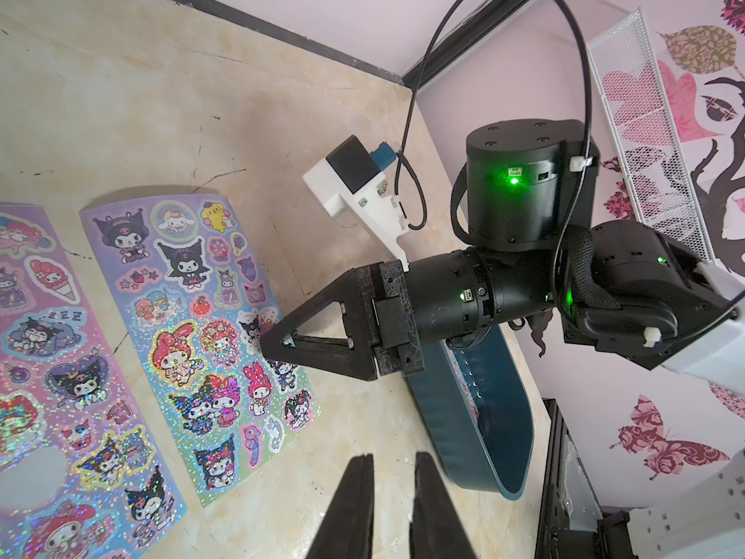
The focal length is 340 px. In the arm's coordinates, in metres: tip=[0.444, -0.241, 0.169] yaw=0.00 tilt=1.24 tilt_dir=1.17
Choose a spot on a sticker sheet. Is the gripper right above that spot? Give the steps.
Sticker sheet: pixel (39, 495)
Going straight down, the gripper lands at: (172, 498)
Gap right in the image ~ -0.053 m
Gap up in the image ~ -0.001 m
Image right, in the arm's axes = (cos(yaw), sin(yaw)) = (cos(0.00), sin(0.00)) = (1.000, 0.000)
Image up, in the arm's axes = (-sin(yaw), cos(yaw)) = (0.000, 1.000)
Move = gap right * image right + gap up * image up = -0.053 * (1.000, 0.000) + (-0.001) * (0.000, 1.000) = (-0.053, -0.001) m
New position = tip + move = (0.444, -0.241) + (-0.053, -0.001) = (0.391, -0.242) m
Distance to move = sqrt((-0.053)**2 + (-0.001)**2) = 0.053 m
Lined up (within 0.02 m)? 0.053 >= 0.02, so no
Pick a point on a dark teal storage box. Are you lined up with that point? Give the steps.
Dark teal storage box: pixel (506, 445)
Going straight down, the gripper lands at: (172, 498)
Gap right in the image ~ 0.372 m
Gap up in the image ~ 0.068 m
Image right, in the arm's axes = (cos(yaw), sin(yaw)) = (cos(0.00), sin(0.00)) = (1.000, 0.000)
Image up, in the arm's axes = (-sin(yaw), cos(yaw)) = (0.000, 1.000)
Move = gap right * image right + gap up * image up = 0.372 * (1.000, 0.000) + 0.068 * (0.000, 1.000) = (0.372, 0.068) m
New position = tip + move = (0.444, -0.241) + (0.372, 0.068) = (0.816, -0.173) m
Distance to move = sqrt(0.372**2 + 0.068**2) = 0.378 m
Lined up (within 0.02 m)? 0.378 >= 0.02, so no
